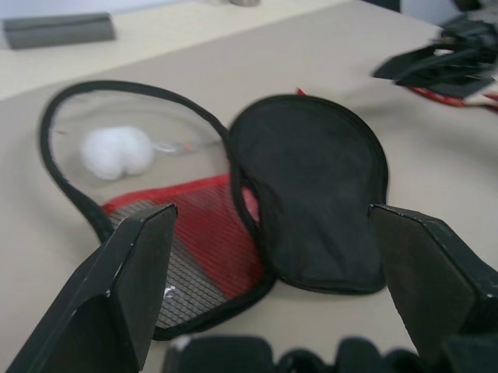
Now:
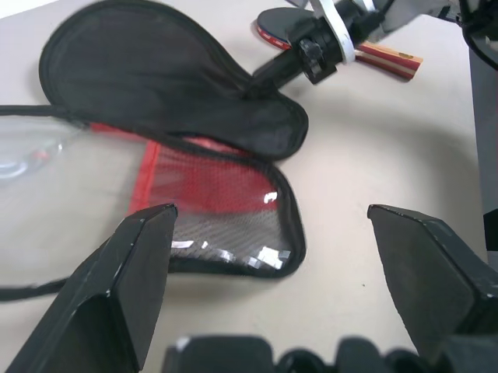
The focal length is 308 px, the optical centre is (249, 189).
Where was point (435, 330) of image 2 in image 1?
on the gripper
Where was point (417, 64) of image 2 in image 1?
out of view
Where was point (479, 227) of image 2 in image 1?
out of view
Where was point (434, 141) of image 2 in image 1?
out of view
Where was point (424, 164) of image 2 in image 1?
out of view
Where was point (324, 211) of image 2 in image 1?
hidden
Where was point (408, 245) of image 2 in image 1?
on the gripper
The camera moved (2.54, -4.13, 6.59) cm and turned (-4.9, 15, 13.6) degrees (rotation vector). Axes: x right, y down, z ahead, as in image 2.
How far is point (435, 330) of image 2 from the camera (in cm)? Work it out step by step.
Match in image 1: it moves with the camera, so can't triangulate
Depth ~ 6.8 cm
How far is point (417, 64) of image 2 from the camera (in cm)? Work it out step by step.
Match in image 1: out of view, so can't triangulate
Depth ~ 41.3 cm
